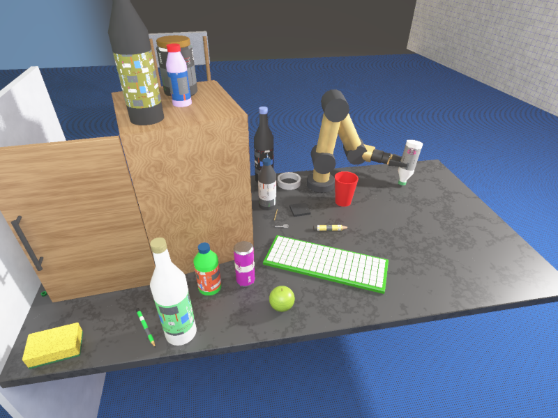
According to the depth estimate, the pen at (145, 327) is 908mm from the camera.
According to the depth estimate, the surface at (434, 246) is 1169mm from the camera.
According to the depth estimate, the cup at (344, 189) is 1279mm from the camera.
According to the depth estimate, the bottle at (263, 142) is 1340mm from the camera.
